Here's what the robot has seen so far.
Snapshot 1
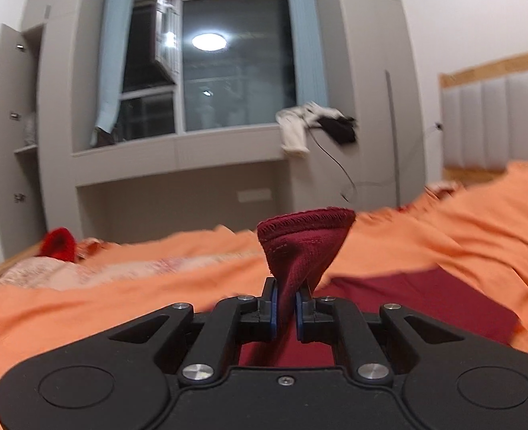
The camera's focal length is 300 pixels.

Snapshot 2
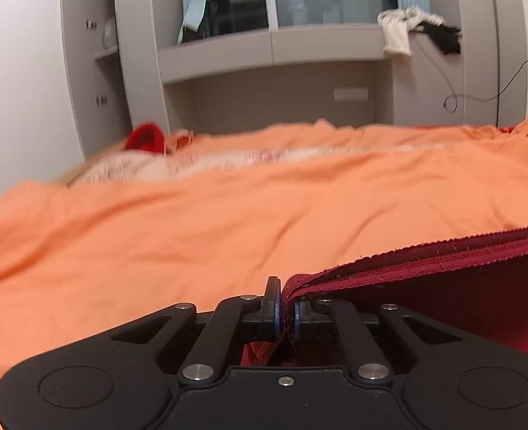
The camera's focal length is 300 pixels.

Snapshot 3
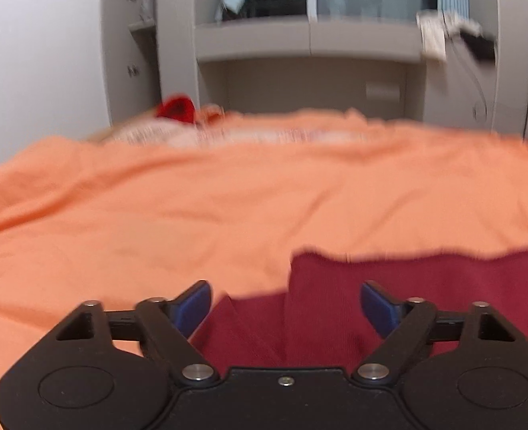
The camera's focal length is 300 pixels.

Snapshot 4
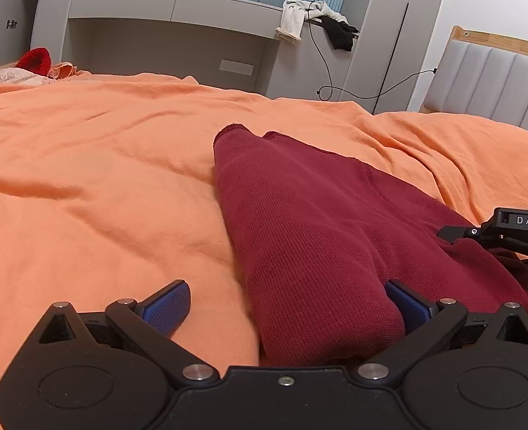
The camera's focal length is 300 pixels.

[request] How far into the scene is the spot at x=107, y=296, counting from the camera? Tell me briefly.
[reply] Approximately 0.4 ft.
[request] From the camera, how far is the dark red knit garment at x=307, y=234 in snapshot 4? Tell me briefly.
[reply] 0.5 ft, roughly.
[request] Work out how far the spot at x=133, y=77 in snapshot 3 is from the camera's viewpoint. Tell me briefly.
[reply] Somewhere near 6.2 ft.
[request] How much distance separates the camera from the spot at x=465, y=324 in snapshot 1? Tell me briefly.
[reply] 0.9 ft or so.
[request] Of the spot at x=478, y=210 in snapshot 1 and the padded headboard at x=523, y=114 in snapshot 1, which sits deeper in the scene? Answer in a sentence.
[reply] It's the padded headboard at x=523, y=114 in snapshot 1.
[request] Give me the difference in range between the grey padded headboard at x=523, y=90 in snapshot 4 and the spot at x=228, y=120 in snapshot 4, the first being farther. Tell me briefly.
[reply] by 1.2 ft
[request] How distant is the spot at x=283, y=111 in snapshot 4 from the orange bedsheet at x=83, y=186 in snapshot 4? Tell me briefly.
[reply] About 1.5 ft, straight-line.
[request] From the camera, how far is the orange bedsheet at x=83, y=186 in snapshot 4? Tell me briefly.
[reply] Around 0.7 ft.
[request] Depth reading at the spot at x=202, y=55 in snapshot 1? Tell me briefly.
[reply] 8.0 ft or so.
